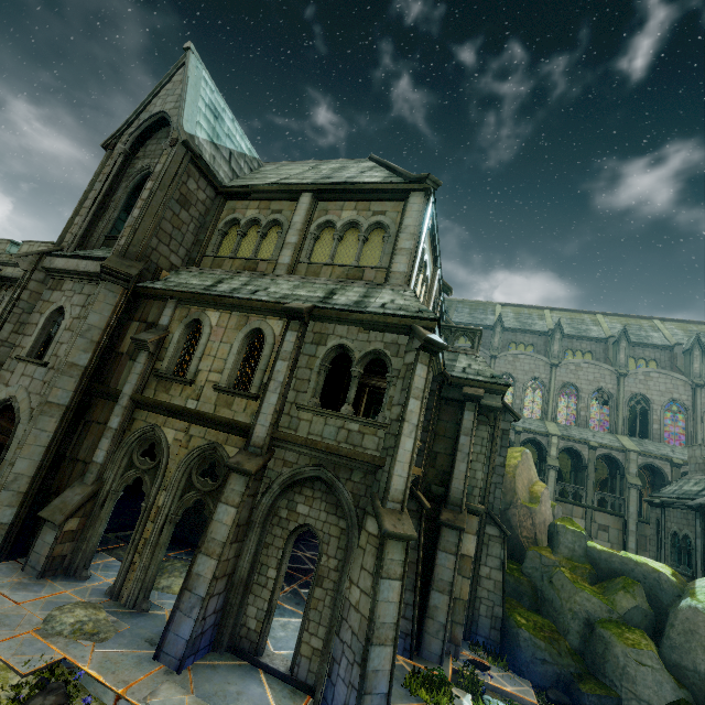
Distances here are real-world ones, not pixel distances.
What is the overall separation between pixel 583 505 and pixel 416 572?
27454 millimetres

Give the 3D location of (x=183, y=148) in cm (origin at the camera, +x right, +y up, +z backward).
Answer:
(-628, 759, -1310)

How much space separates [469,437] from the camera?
12164mm

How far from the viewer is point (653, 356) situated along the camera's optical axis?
125 feet

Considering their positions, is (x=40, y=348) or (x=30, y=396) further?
(x=40, y=348)

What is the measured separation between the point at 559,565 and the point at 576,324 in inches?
1523

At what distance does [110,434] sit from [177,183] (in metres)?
9.07

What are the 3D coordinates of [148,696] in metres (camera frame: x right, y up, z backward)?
(-3.58, -6.04, -6.18)

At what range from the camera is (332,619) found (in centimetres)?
759

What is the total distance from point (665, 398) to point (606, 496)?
1217cm

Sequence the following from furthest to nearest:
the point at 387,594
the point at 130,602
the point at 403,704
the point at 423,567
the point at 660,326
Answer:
the point at 660,326, the point at 423,567, the point at 130,602, the point at 403,704, the point at 387,594

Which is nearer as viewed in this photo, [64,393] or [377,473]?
[377,473]

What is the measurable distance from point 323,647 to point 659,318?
53.5 meters

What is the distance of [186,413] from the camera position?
983 centimetres

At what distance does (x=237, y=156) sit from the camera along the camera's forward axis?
17.2 meters

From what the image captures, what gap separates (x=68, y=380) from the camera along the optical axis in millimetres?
10352

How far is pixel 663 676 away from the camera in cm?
915

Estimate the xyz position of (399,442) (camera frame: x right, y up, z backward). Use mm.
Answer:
(1047, -2009, -7887)

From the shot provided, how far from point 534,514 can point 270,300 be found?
14.1m

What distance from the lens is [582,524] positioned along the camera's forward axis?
97.7 feet

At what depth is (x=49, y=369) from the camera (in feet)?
36.2

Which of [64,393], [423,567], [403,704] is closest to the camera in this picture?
[403,704]

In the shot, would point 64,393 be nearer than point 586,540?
Yes
